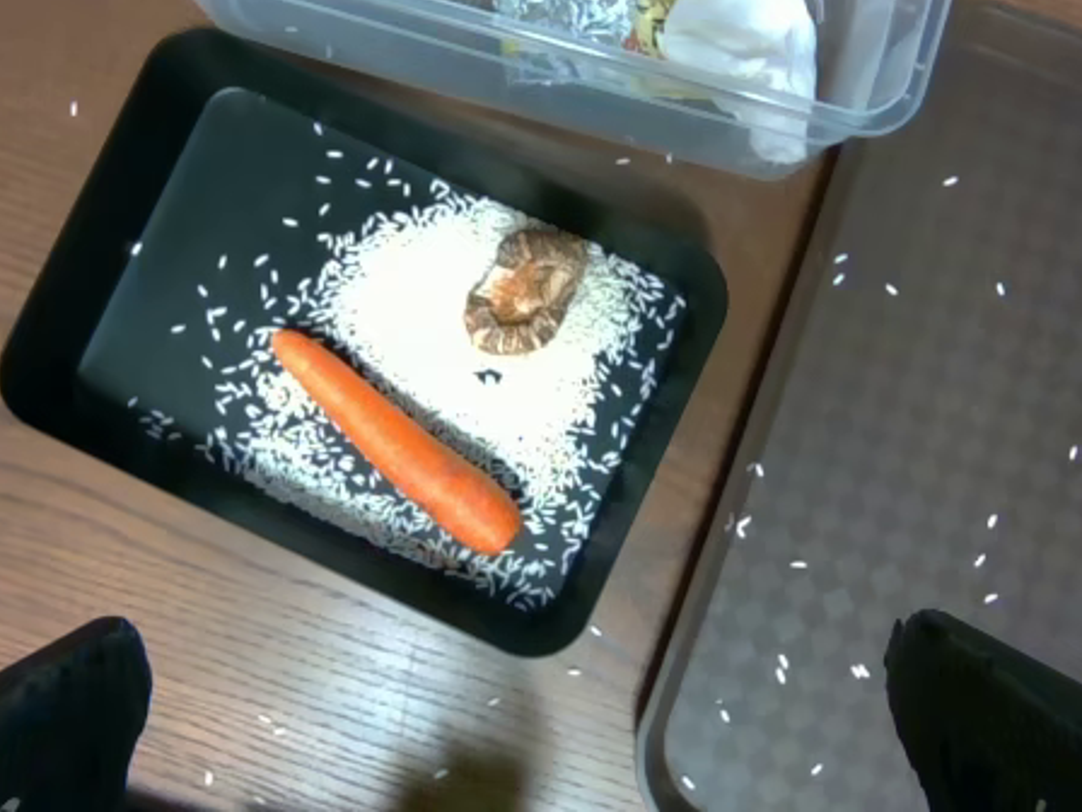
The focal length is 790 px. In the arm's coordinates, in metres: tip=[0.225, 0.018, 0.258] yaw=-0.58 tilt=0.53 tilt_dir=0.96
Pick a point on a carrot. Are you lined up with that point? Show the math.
Carrot: pixel (435, 477)
Going straight down, the gripper lands at: (508, 498)
Error right in the image ≈ -0.031 m
Error up in the image ≈ 0.009 m
Image right, in the arm's axes = (cos(yaw), sin(yaw)) = (cos(-0.58), sin(-0.58)) = (0.836, -0.548)
Image up, in the arm's axes = (-sin(yaw), cos(yaw)) = (0.548, 0.836)
Move = error right * image right + error up * image up = -0.031 * (0.836, -0.548) + 0.009 * (0.548, 0.836) = (-0.021, 0.025) m
Goal = tip + move = (0.225, 0.018) + (-0.021, 0.025) = (0.204, 0.043) m
Length of the move = sqrt((-0.021)^2 + 0.025^2) = 0.033 m
Lined up (within 0.02 m)? 0.033 >= 0.02, so no
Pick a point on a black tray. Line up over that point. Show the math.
Black tray: pixel (206, 66)
Going straight down, the gripper lands at: (508, 498)
Error right in the image ≈ -0.142 m
Error up in the image ≈ 0.197 m
Image right, in the arm's axes = (cos(yaw), sin(yaw)) = (cos(-0.58), sin(-0.58)) = (0.836, -0.548)
Image up, in the arm's axes = (-sin(yaw), cos(yaw)) = (0.548, 0.836)
Move = error right * image right + error up * image up = -0.142 * (0.836, -0.548) + 0.197 * (0.548, 0.836) = (-0.011, 0.243) m
Goal = tip + move = (0.225, 0.018) + (-0.011, 0.243) = (0.214, 0.261) m
Length of the move = sqrt((-0.011)^2 + 0.243^2) = 0.243 m
Lined up already (within 0.02 m)? 0.243 >= 0.02, so no
